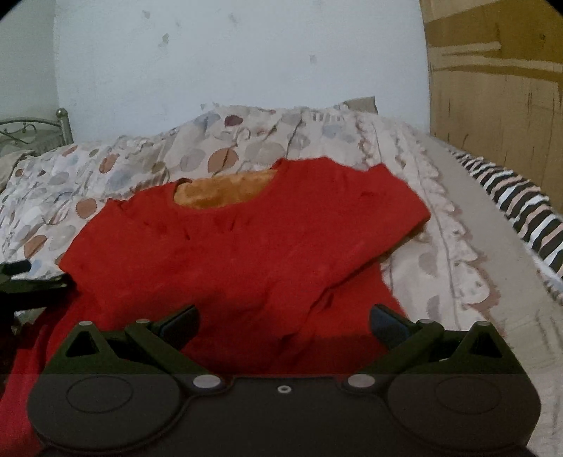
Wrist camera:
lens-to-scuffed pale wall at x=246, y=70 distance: 1129mm
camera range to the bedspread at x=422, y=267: 209mm
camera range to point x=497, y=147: 645mm
